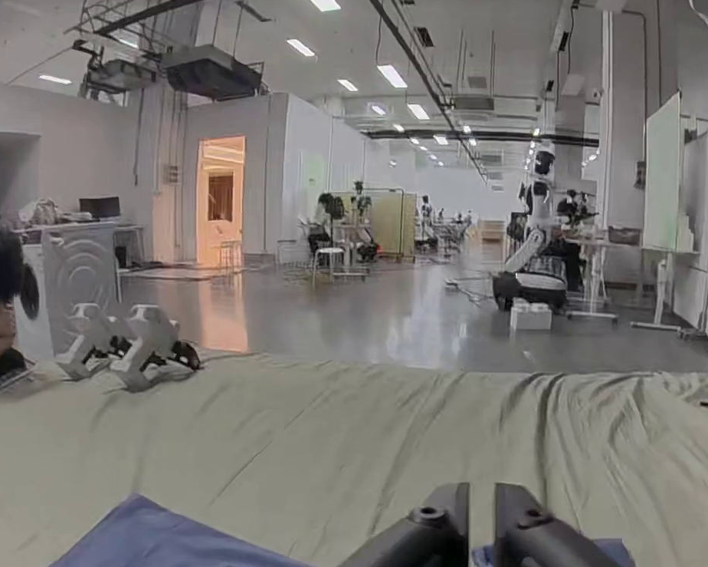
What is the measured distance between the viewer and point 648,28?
4.38m

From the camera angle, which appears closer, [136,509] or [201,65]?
[136,509]

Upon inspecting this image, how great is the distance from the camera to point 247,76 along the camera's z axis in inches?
267.81

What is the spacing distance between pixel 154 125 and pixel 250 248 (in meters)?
2.75

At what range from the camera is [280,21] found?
657.6 cm

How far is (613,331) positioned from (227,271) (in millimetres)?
5456

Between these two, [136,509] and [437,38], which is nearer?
[136,509]

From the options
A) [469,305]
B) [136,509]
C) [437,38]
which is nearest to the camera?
[136,509]

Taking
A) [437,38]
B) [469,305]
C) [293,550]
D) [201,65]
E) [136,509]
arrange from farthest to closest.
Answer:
[437,38], [201,65], [469,305], [136,509], [293,550]

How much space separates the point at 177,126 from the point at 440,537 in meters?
8.41

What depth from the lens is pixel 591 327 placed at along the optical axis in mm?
3236

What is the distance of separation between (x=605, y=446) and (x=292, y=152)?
23.348 ft

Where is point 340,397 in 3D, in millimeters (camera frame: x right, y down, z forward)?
(-32, 226, 862)

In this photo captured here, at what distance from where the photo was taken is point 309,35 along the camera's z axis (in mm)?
6791

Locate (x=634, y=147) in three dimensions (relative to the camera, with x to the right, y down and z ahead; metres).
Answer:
(3.520, -1.869, 4.686)

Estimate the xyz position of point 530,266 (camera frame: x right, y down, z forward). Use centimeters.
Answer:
(172.4, -18.0, 404.7)

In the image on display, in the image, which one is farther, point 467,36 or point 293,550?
point 467,36

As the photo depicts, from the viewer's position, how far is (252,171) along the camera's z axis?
7.21 metres

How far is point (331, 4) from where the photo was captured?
4536 mm

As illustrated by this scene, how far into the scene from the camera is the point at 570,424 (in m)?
0.68

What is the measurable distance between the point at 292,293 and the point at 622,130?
4.67 m

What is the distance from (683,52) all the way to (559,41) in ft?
6.54

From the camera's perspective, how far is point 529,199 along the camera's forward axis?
3.73 metres
